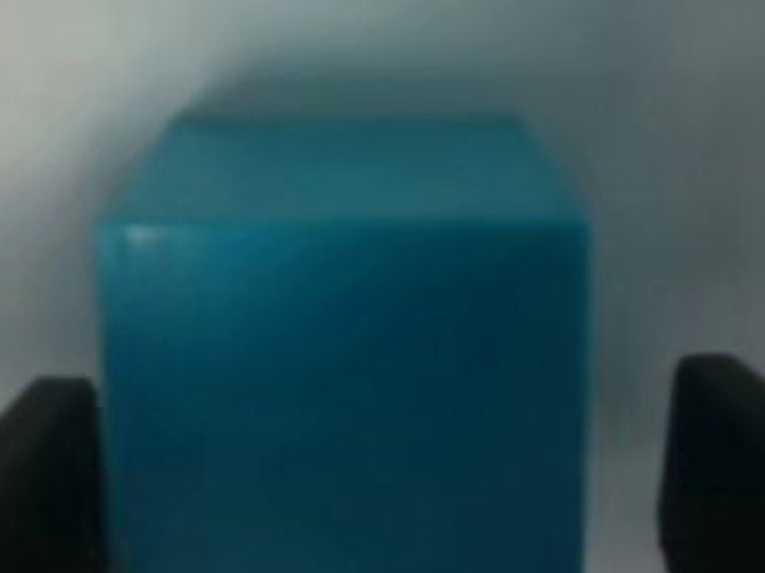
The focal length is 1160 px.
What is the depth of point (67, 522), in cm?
10.5
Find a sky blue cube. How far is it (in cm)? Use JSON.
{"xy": [345, 298], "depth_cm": 9.2}
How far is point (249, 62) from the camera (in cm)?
12.0
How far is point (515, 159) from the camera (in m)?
0.107
